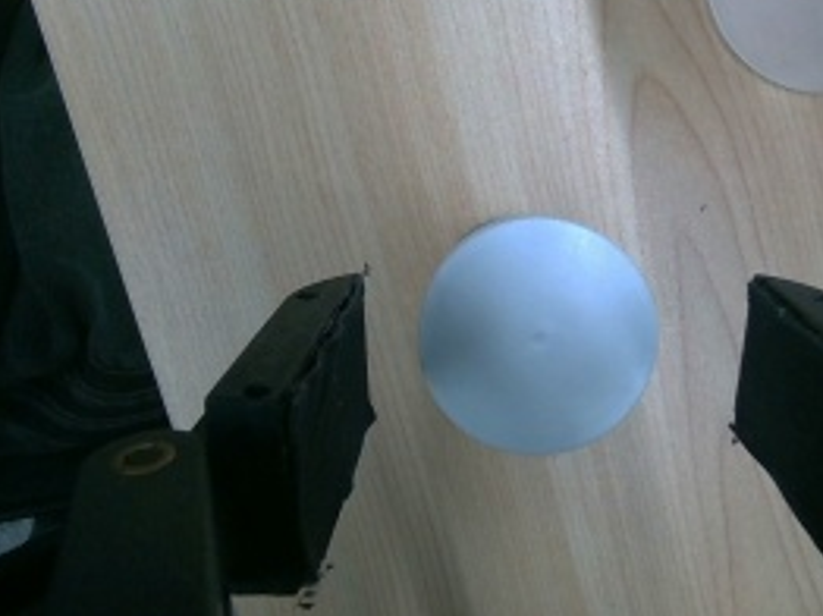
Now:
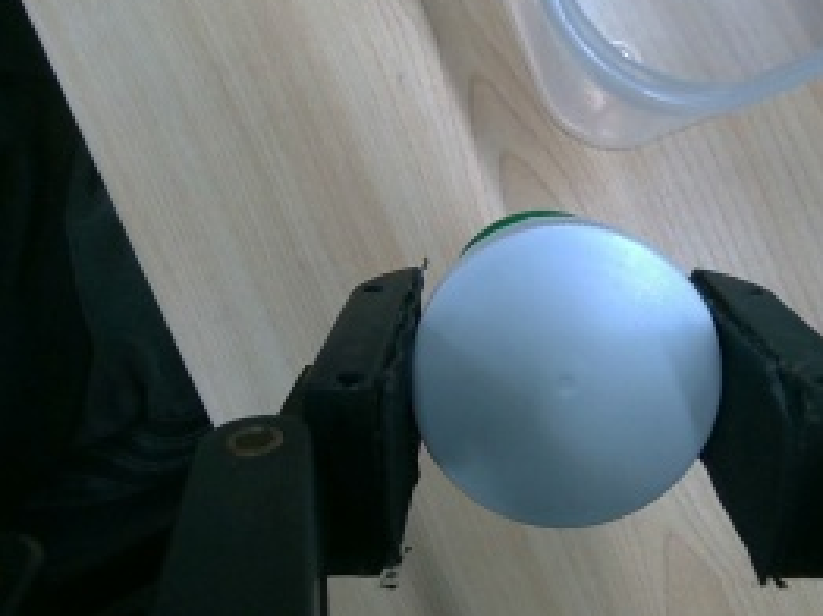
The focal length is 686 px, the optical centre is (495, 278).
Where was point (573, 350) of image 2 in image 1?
moved
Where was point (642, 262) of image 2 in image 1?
moved
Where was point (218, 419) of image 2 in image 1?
[173, 400]
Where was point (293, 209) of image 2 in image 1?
[322, 109]
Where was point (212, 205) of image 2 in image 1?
[201, 87]
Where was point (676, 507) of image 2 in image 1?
[797, 600]
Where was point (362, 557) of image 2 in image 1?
on the gripper
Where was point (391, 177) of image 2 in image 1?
[472, 84]
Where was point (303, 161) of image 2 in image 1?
[345, 41]
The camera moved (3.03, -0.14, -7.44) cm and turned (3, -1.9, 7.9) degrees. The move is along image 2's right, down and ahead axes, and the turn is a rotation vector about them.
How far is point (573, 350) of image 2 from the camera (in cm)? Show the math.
Same point in image 1: it moved, so can't triangulate
Depth by eye ≈ 8.4 cm
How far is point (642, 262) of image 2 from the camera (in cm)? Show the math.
Same point in image 1: it moved, so can't triangulate
Depth by eye ≈ 8.6 cm
